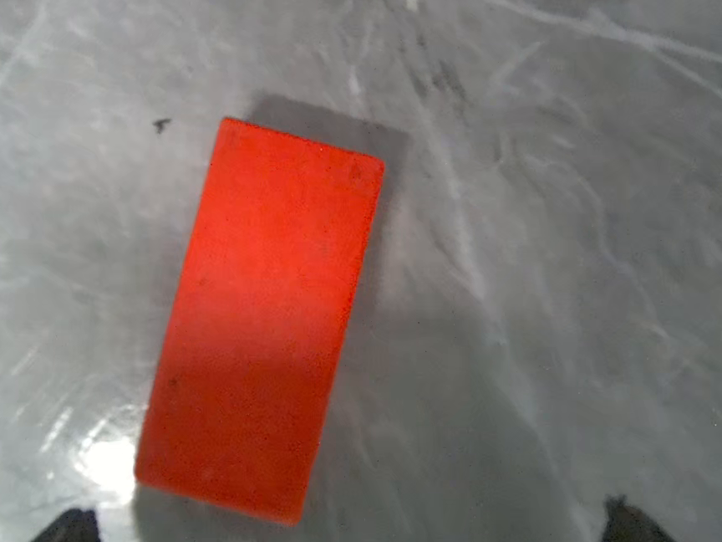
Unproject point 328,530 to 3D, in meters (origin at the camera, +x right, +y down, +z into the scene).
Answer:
(-0.006, 0.045, 0.111)

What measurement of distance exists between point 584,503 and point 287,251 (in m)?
0.072

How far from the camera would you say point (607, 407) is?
0.366 feet

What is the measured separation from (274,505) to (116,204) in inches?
2.33

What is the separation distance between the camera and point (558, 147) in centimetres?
10.9

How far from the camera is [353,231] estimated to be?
93 mm

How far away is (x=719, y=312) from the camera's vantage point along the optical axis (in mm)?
112

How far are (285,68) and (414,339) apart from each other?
55 millimetres

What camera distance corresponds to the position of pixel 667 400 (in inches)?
4.41

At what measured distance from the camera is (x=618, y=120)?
109 mm

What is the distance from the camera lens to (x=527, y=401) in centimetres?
11.1

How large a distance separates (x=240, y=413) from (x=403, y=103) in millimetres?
60

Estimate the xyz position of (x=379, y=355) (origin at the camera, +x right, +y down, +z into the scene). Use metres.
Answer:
(0.003, 0.015, 0.109)

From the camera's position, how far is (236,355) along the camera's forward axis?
93mm

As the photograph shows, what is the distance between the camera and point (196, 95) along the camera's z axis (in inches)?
4.15

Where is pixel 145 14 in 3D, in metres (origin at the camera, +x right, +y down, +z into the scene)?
(-0.042, -0.047, 0.105)

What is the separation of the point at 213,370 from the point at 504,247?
0.057m

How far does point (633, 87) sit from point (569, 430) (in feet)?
0.203
